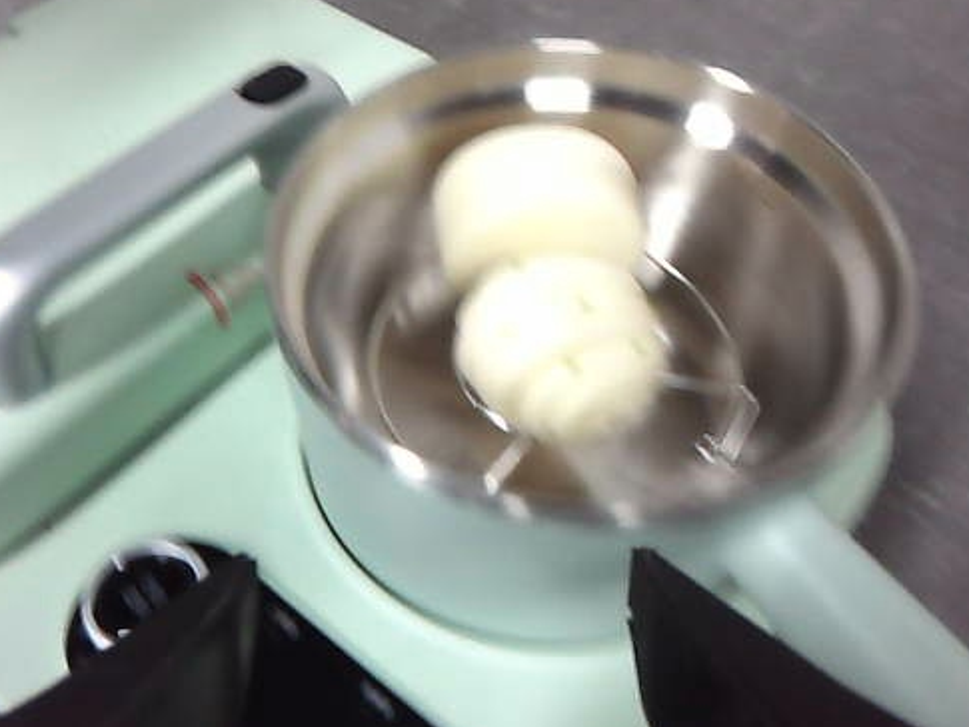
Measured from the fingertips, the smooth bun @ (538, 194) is 151 millimetres away.
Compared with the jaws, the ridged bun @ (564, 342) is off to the right.
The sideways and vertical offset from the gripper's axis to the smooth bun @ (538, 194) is 27 millimetres right and 26 millimetres up.
